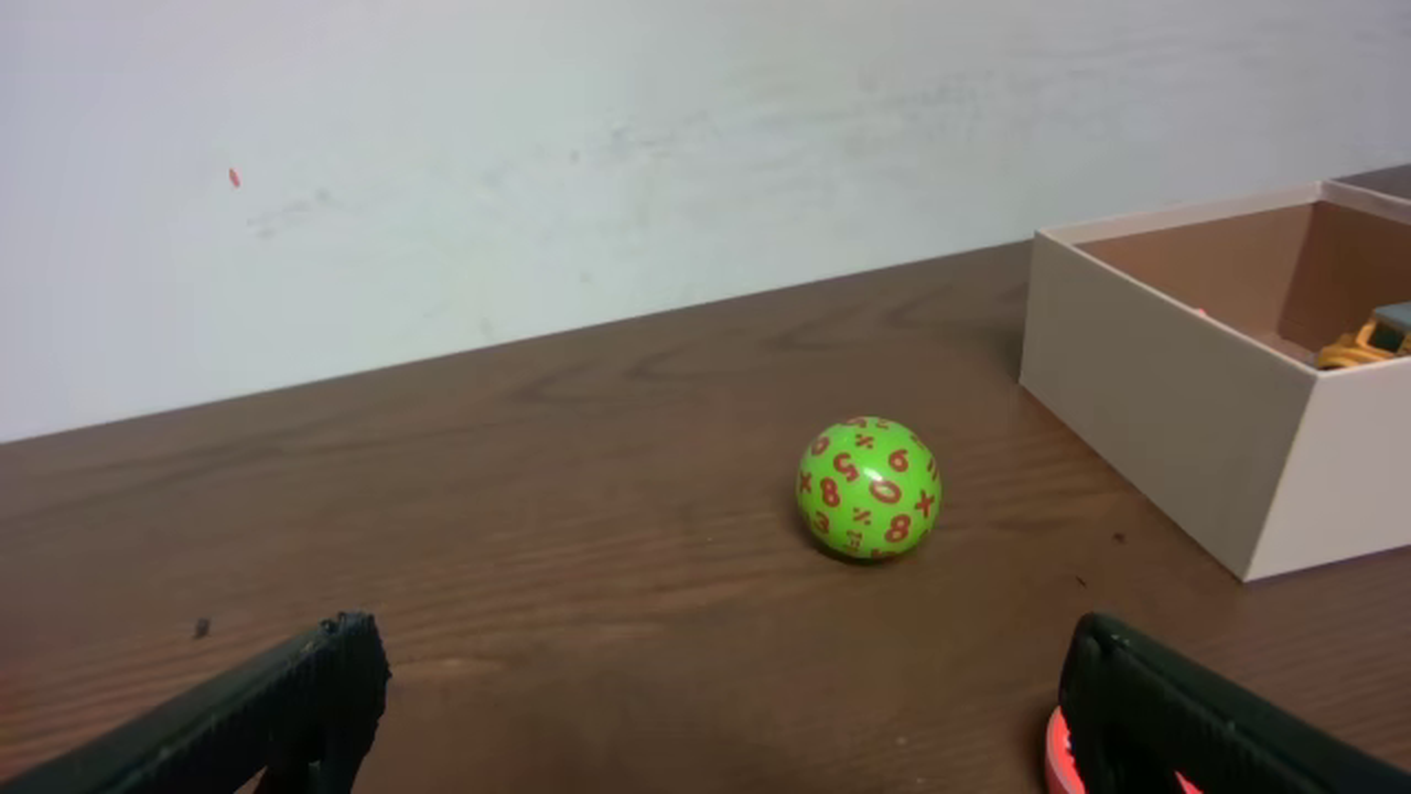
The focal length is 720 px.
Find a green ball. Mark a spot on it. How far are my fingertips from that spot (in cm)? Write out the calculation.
Where the fingertips would meet: pixel (703, 652), depth ≈ 9.5 cm
Green ball: pixel (869, 475), depth ≈ 30.9 cm
Ahead = object depth − fingertip depth = 30.9 − 9.5 = 21.4 cm
Right of the fingertips ≈ 6.9 cm
Down from the fingertips ≈ -0.1 cm
Distance = √(ahead² + right² + down²) = √(21.4² + 6.9² + (-0.1)²) = 22.5 cm
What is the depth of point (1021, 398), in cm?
44.6
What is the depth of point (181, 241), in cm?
51.9
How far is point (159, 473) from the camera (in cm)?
49.6
